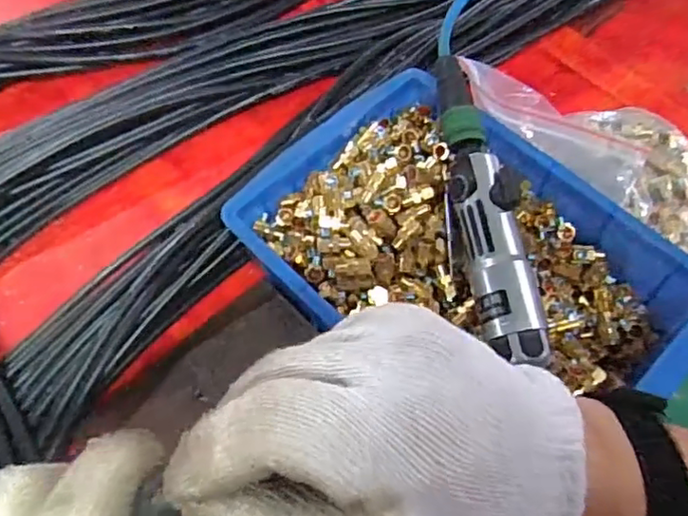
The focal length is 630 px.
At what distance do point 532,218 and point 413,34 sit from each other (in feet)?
0.755

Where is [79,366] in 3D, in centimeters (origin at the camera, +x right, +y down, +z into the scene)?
(-18.8, 7.6, 45.9)

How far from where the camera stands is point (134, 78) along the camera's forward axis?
0.632 m

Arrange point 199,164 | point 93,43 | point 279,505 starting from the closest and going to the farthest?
point 279,505 < point 199,164 < point 93,43

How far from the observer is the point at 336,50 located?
602 millimetres

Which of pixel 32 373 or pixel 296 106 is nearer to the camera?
pixel 32 373

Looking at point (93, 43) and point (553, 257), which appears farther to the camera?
point (93, 43)

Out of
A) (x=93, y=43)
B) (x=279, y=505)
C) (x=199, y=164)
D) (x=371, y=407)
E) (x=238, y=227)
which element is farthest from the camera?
(x=93, y=43)

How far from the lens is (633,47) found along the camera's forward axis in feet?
2.044

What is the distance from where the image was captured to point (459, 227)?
42.7cm

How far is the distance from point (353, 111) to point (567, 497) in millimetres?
352

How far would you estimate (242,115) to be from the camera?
0.596 m

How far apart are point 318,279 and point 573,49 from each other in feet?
1.247

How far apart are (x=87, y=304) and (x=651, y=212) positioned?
1.389ft

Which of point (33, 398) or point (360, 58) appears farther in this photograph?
point (360, 58)

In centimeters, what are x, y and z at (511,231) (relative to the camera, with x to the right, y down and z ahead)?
(11.1, -1.8, 41.1)

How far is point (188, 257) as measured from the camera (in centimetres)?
48.9

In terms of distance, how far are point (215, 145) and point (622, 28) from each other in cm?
42.8

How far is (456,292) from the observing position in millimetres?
447

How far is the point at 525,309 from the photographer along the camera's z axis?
0.394 metres

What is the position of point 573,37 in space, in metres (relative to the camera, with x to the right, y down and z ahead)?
(0.235, -0.226, 0.626)

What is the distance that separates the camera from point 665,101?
1.920ft

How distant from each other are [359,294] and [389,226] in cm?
5.2
